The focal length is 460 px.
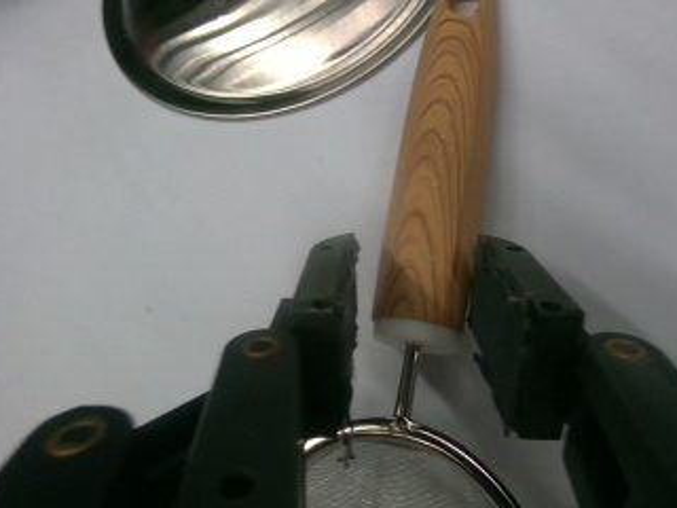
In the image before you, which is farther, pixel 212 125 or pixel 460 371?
pixel 212 125

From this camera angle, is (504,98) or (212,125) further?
(212,125)

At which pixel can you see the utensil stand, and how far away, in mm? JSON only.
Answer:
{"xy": [261, 53], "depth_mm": 161}

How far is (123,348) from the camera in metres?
0.150

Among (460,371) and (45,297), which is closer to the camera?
(460,371)

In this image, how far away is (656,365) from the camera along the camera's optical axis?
0.061m

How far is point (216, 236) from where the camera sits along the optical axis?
0.496 ft

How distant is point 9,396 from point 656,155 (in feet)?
0.692

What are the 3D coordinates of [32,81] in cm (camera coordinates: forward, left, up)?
(19.6, 12.5, 7.1)

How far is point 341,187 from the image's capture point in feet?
0.470

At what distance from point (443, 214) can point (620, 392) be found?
4.8cm

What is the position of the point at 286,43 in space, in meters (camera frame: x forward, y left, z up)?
(0.158, 0.017, 0.072)

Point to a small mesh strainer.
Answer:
(441,200)

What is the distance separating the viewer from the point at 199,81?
16.7 centimetres

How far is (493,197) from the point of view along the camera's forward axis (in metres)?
0.129

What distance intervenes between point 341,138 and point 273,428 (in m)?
0.110

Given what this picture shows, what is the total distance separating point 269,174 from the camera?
0.152 metres

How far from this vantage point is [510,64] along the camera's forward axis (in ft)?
0.451

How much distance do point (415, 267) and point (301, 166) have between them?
0.071 meters
